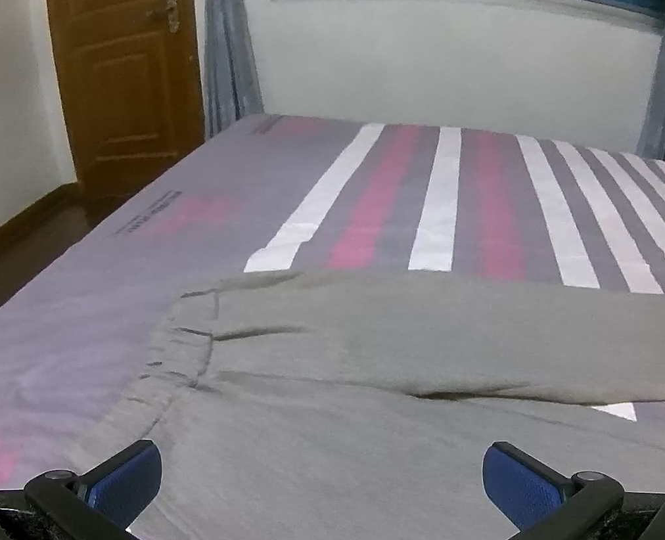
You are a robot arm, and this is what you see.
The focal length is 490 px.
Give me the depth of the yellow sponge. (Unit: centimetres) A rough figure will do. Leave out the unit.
not in this picture
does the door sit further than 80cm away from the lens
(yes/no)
yes
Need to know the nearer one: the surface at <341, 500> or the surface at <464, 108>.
surface at <341, 500>
